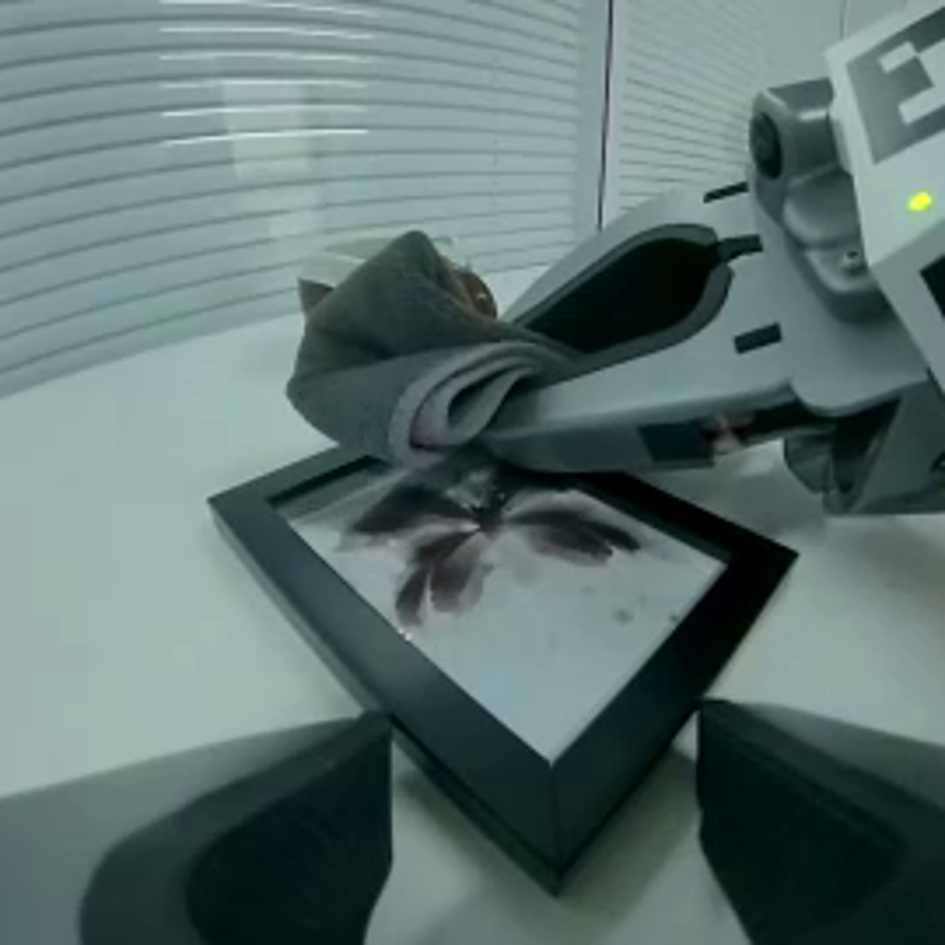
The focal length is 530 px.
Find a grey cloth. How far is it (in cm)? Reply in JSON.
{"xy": [400, 369], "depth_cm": 14.1}
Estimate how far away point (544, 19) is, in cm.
49.0
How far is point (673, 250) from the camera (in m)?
0.162
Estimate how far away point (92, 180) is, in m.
0.278
